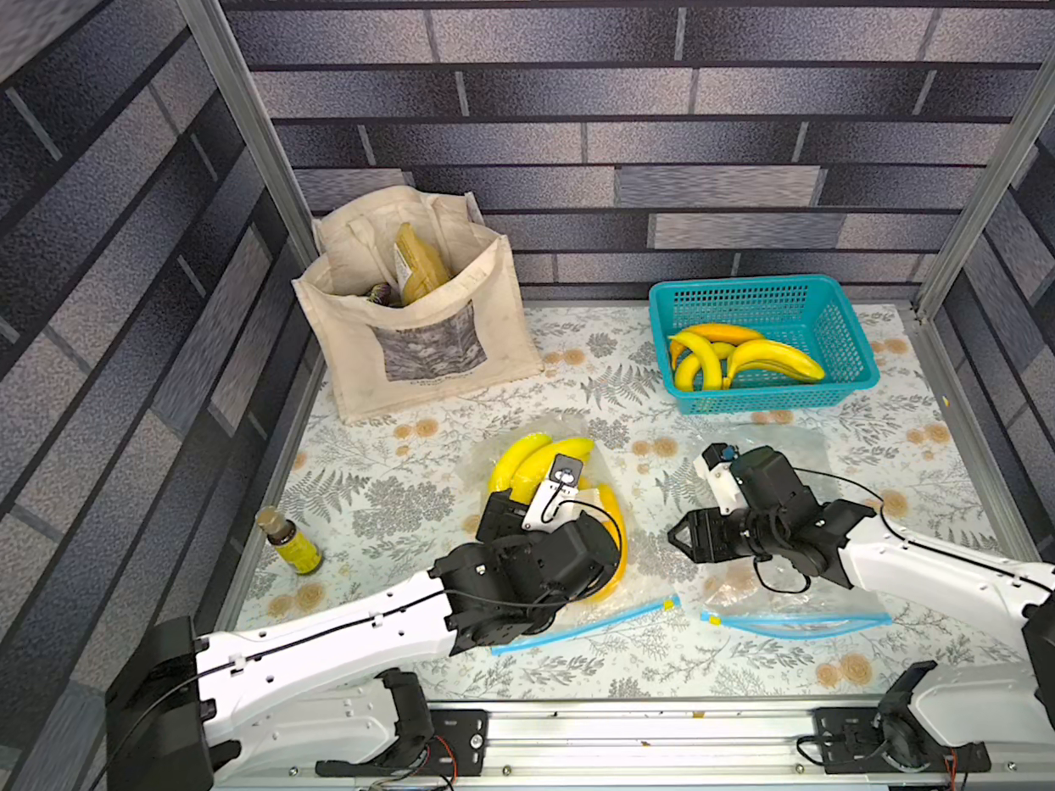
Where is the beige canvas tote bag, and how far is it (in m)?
(475, 332), 0.986 m
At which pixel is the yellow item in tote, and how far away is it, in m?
(428, 269), 0.957 m
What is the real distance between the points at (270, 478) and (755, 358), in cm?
85.5
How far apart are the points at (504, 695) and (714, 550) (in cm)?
33.3
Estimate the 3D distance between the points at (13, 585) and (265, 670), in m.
0.340
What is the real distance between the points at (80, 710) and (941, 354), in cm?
140.9
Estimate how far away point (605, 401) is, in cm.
109.1
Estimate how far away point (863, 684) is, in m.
0.799
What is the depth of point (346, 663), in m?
0.467
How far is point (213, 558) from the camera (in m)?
0.881
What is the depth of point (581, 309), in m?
1.226
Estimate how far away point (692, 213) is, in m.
1.104
